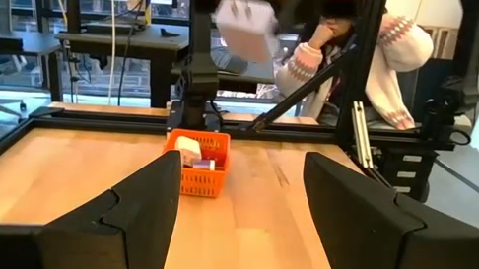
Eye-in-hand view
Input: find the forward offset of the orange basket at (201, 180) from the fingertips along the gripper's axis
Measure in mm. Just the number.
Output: 346
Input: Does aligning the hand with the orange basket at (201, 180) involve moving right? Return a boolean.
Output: False
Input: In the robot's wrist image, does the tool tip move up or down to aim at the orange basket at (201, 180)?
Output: down
